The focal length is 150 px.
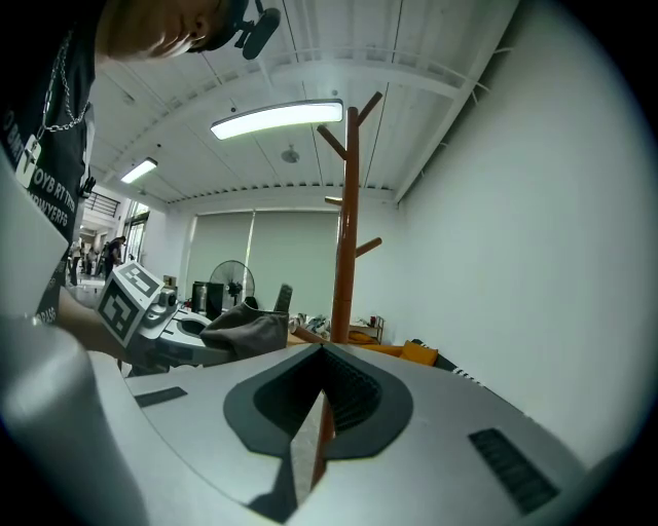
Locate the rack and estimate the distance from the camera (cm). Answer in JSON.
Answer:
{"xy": [352, 237], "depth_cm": 27.8}

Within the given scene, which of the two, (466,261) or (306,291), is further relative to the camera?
(306,291)

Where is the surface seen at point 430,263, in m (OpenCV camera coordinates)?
(1.149, -0.007, 1.577)

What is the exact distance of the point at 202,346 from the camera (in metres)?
0.157

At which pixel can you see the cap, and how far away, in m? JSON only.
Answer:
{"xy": [247, 332], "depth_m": 0.176}

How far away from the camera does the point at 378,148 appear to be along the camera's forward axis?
1.624 meters

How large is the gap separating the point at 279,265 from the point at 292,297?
2.051 ft

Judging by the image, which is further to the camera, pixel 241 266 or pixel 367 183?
pixel 367 183

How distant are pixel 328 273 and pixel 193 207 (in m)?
3.582

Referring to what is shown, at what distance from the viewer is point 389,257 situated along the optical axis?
2448mm

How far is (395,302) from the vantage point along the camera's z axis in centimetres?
231.7

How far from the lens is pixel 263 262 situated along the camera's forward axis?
109.73 inches

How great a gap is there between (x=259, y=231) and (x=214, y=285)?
1.293 metres

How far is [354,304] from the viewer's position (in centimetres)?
241.5

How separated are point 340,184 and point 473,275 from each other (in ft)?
7.617

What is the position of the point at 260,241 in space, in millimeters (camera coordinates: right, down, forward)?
(-1304, -428, 2838)

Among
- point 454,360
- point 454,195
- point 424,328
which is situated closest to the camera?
point 454,360

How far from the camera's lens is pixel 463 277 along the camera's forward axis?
104.0cm

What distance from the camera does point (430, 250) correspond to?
63.06 inches
